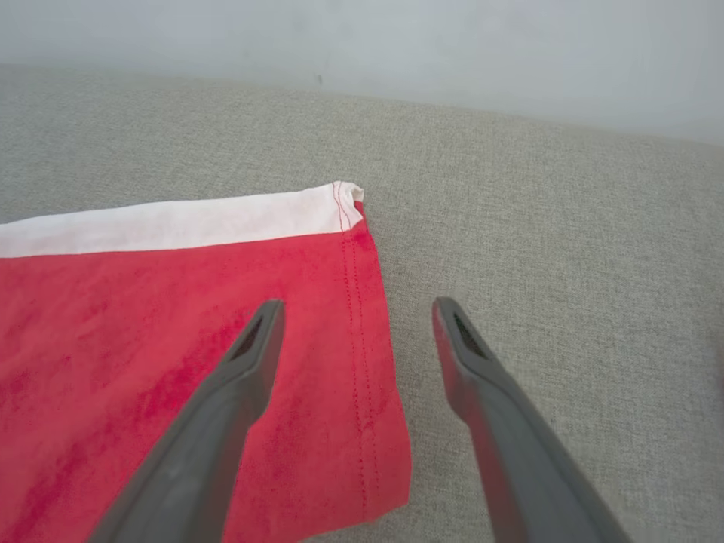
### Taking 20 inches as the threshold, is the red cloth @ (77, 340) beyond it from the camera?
no

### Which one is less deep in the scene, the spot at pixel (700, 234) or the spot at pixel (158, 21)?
spot at pixel (700, 234)

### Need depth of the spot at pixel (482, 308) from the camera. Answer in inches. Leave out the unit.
7.3

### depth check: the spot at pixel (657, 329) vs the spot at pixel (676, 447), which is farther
spot at pixel (657, 329)

